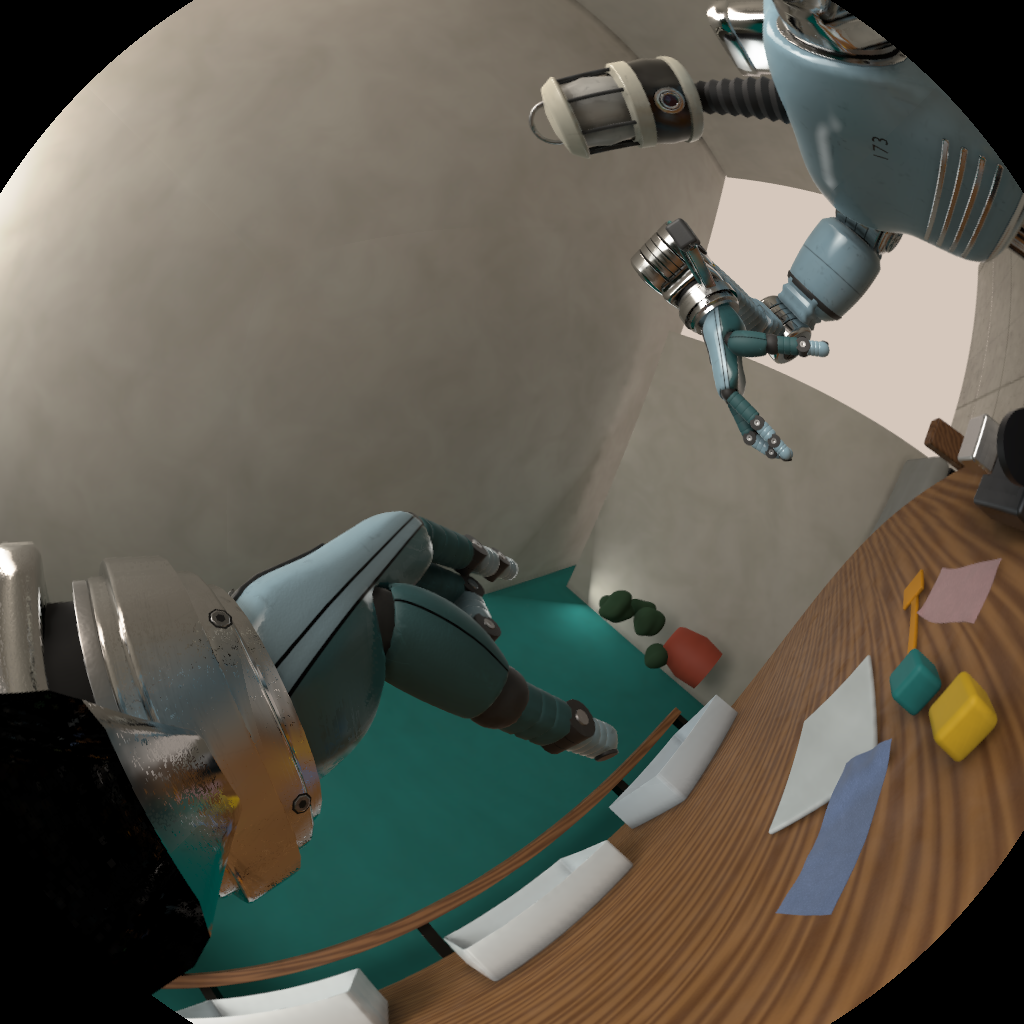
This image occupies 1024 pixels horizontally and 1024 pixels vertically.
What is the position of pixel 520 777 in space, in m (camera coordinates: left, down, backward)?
(-0.047, 1.483, -1.656)

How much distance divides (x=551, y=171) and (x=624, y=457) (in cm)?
214.7

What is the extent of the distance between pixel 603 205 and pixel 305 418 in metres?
2.110

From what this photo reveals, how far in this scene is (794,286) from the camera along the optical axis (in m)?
0.371

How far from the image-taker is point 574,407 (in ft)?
8.155

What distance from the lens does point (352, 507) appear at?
5.872 feet

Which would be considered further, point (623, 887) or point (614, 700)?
point (614, 700)

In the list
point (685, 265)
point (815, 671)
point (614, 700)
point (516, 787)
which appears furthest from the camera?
point (614, 700)

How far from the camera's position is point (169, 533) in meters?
1.145

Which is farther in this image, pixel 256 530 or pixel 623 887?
pixel 256 530

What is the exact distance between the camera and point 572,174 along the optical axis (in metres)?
1.404

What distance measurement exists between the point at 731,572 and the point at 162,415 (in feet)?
10.896

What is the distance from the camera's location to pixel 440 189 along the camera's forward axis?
1.140 metres

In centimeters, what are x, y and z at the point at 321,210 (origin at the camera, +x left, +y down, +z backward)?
(74.0, -117.1, -92.7)

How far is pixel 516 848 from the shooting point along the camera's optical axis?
1263mm

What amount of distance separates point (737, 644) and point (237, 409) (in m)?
3.293

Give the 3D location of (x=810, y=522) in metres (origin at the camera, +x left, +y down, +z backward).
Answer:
(-1.910, 0.067, -1.777)

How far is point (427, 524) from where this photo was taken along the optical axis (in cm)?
12.7

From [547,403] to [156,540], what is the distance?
7.806 ft

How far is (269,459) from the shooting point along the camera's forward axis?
4.478 feet

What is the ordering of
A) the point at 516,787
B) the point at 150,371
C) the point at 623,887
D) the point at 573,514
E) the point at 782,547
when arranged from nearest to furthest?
the point at 623,887 < the point at 150,371 < the point at 516,787 < the point at 782,547 < the point at 573,514

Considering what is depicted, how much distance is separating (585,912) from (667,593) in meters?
2.485

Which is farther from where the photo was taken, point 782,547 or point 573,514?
point 573,514
